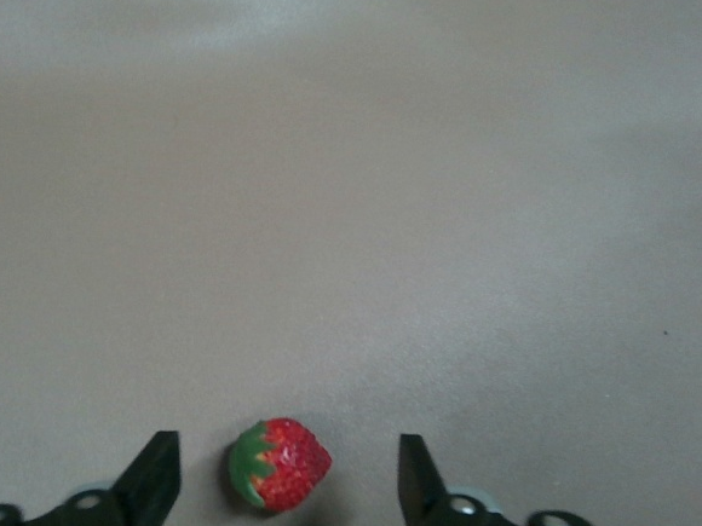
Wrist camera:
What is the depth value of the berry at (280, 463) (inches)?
6.4in

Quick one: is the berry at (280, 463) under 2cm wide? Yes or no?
No

